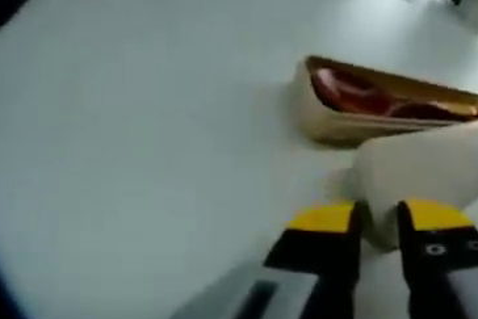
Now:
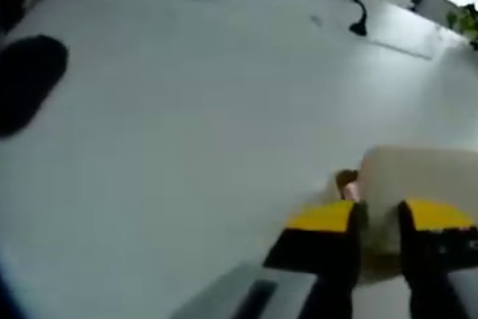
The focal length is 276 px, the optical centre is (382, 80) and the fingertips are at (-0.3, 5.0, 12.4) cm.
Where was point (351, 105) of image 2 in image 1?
[330, 34]
